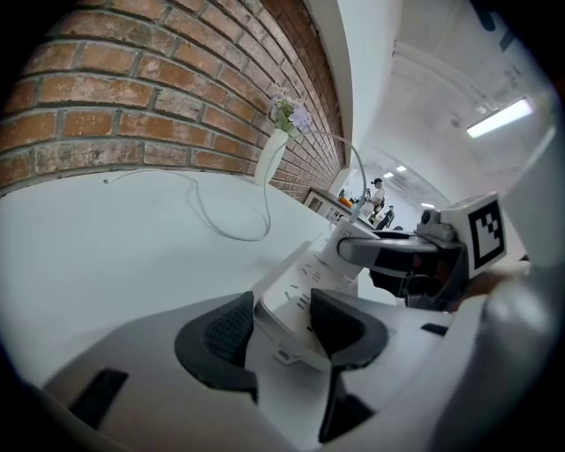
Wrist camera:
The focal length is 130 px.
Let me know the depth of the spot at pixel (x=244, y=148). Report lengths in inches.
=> approx. 17.0 in
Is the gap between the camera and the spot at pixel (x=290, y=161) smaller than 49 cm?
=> no
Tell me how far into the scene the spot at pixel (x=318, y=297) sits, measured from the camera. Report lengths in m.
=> approx. 0.085 m
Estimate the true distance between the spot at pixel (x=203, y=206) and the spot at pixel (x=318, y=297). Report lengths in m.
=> approx. 0.229 m
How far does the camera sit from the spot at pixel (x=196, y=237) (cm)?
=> approx. 15.3 cm
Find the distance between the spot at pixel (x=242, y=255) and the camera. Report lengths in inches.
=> approx. 6.6 in
